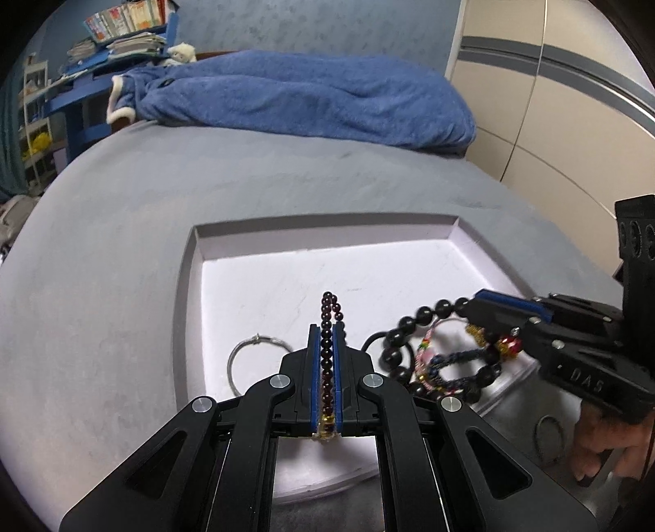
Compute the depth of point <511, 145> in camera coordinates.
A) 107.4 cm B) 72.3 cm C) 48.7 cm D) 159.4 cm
A) 107.4 cm
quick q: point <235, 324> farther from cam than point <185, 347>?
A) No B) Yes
B) Yes
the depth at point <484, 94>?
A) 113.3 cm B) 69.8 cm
A) 113.3 cm
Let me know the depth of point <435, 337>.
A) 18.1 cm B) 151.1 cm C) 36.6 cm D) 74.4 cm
A) 18.1 cm
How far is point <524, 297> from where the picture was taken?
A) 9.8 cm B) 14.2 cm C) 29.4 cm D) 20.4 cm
D) 20.4 cm
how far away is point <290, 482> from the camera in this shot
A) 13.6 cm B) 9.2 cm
B) 9.2 cm
